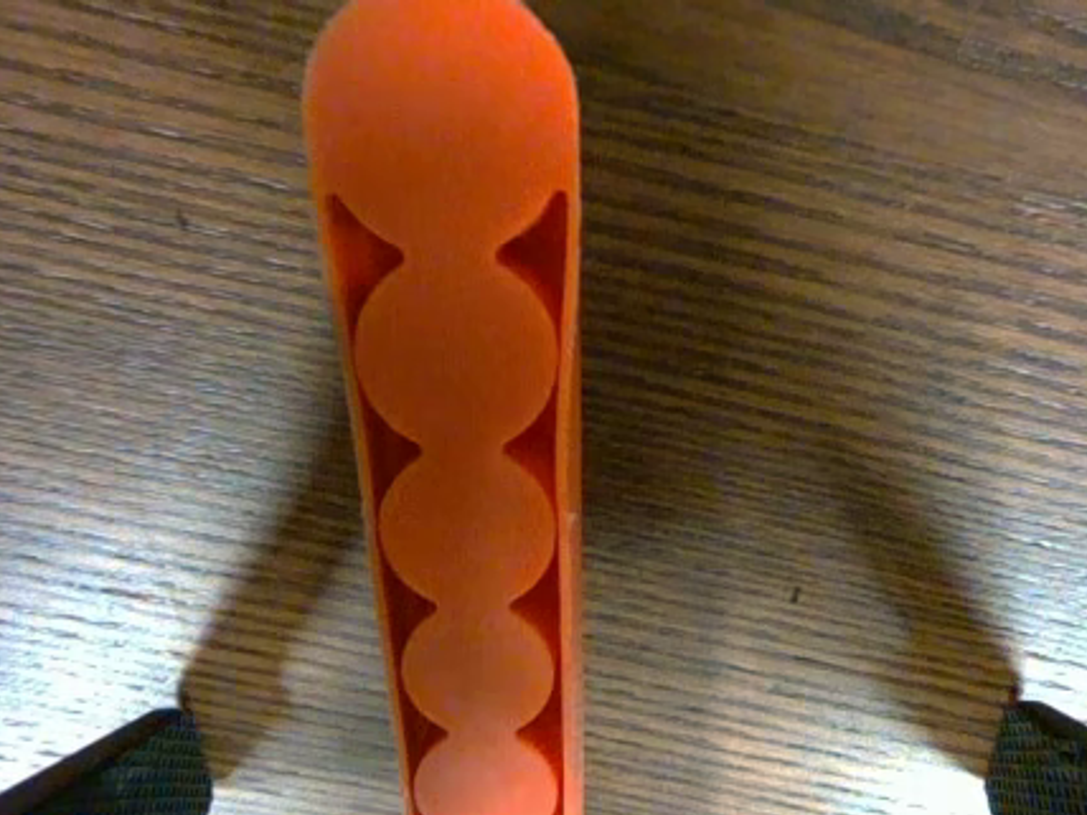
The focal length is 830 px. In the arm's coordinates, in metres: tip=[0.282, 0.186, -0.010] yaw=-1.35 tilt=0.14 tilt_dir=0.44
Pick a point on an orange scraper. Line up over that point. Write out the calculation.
Orange scraper: at (440, 100)
Where the gripper would land: (596, 751)
Offset right in the picture: about -0.009 m
Offset up in the picture: about 0.068 m
Picture right, in the arm's axes = (cos(yaw), sin(yaw)) = (cos(-1.35), sin(-1.35)) = (0.219, -0.976)
Picture up, in the arm's axes = (-sin(yaw), cos(yaw)) = (0.976, 0.219)
Move = offset right * picture right + offset up * picture up = -0.009 * (0.219, -0.976) + 0.068 * (0.976, 0.219) = (0.064, 0.024) m
Goal = tip + move = (0.282, 0.186) + (0.064, 0.024) = (0.346, 0.210) m
Length of the move = sqrt(0.064^2 + 0.024^2) = 0.068 m
Already lined up (within 0.02 m)? 0.068 >= 0.02, so no
